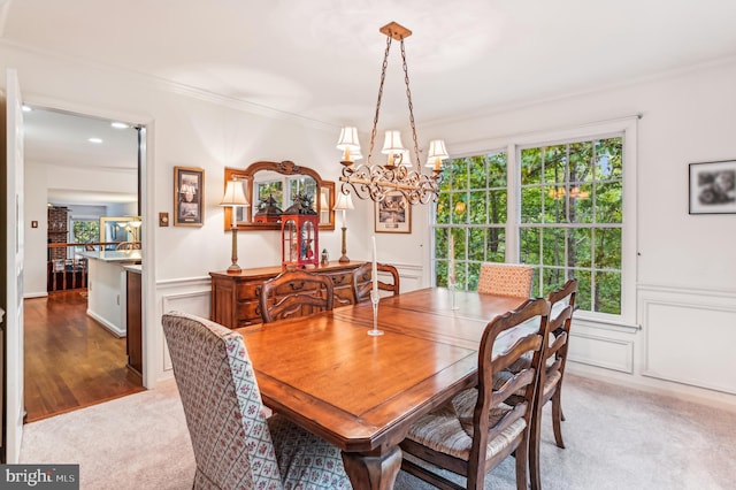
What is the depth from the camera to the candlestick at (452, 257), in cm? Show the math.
Opposite edges: (451, 233), (451, 287)
Real span across the view ≈ 35.4 cm
Span in the image = 287 − 233 = 54 px
Focal length ≈ 400 px
Depth = focal length × real span ÷ span in the image = 400 × 35.4 ÷ 54 = 262.2 cm
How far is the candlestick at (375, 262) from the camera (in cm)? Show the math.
Opposite edges: (374, 235), (374, 295)
Real span across the view ≈ 28.5 cm
Span in the image = 295 − 235 = 60 px
Depth = focal length × real span ÷ span in the image = 400 × 28.5 ÷ 60 = 190.0 cm
